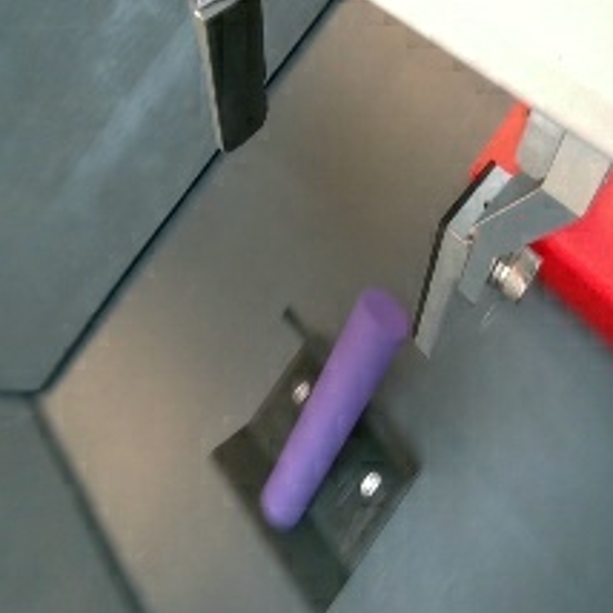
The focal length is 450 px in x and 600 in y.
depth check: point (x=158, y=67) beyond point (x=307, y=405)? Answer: Yes
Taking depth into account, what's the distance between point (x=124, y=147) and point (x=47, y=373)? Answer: A string stretched from point (x=124, y=147) to point (x=47, y=373) would measure 7.2 inches.
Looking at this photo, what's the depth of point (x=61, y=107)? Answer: The picture puts point (x=61, y=107) at a depth of 15.3 inches.
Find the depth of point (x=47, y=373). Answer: Along the camera's viewing axis, point (x=47, y=373) is 17.0 inches out.
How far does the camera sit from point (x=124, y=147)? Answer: From the viewpoint of this photo, point (x=124, y=147) is 16.1 inches away.
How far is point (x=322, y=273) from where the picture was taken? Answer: Point (x=322, y=273) appears at a camera distance of 15.4 inches.
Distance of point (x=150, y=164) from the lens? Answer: Point (x=150, y=164) has a depth from the camera of 16.5 inches.
